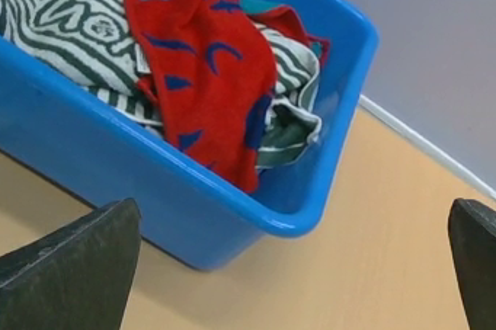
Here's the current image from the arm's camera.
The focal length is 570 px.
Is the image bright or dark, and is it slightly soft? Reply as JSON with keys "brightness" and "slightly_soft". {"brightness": "bright", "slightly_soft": true}
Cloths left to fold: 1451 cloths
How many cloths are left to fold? 1451 cloths
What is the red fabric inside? A blue plastic bin
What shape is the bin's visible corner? The bin's visible corner is rounded.
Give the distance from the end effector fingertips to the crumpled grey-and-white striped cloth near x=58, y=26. approx. 15.0 inches
